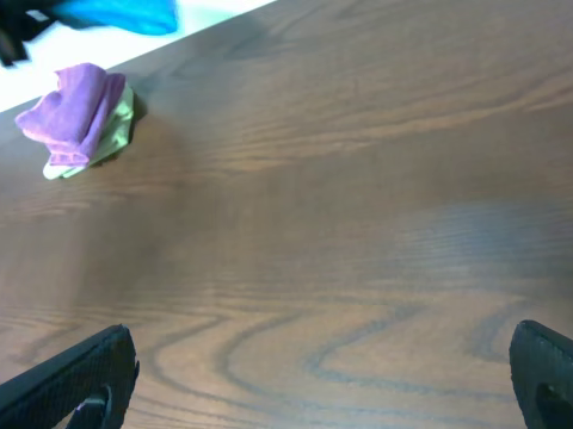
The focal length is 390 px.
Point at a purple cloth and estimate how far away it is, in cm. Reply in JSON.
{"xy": [65, 119], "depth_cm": 56.6}
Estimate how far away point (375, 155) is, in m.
0.410
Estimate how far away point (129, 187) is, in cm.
56.7
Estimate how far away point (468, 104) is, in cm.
39.1
